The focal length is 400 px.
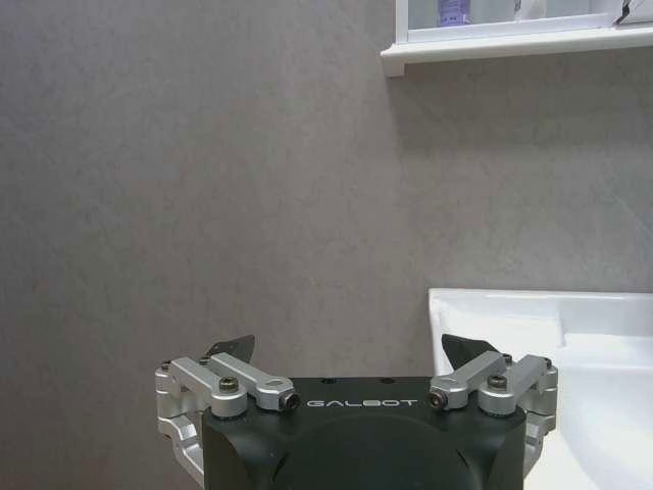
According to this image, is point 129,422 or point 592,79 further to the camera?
point 129,422

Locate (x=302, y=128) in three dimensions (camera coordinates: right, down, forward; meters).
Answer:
(-0.015, -0.069, 0.225)

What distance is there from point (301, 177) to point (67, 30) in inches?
6.73

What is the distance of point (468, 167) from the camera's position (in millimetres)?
214

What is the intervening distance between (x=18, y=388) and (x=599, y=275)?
1.310 ft

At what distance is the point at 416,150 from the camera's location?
21.7 centimetres

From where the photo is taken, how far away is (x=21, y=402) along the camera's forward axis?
30.0 cm

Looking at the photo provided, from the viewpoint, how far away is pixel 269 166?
0.233 metres

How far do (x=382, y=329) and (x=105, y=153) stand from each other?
0.205 metres

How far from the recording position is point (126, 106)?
0.242 metres

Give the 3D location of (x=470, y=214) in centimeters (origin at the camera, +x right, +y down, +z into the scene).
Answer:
(7.7, -1.9, 21.8)

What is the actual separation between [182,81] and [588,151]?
0.225 m

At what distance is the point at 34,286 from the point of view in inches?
11.11

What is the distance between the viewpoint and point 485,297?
0.215 m

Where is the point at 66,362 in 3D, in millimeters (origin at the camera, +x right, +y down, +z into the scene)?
(-192, 83, 290)

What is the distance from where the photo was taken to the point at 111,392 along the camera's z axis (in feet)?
0.953

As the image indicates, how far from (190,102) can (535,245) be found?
212 mm

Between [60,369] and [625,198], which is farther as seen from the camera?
[60,369]

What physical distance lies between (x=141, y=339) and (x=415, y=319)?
0.187 meters

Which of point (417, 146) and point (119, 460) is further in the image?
point (119, 460)

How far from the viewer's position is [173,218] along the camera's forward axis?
251 millimetres
